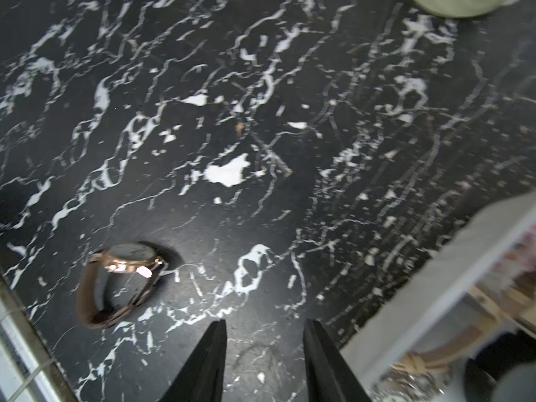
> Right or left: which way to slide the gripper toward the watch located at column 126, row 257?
left
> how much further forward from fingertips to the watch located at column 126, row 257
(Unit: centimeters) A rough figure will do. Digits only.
8
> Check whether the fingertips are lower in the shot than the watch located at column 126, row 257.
yes
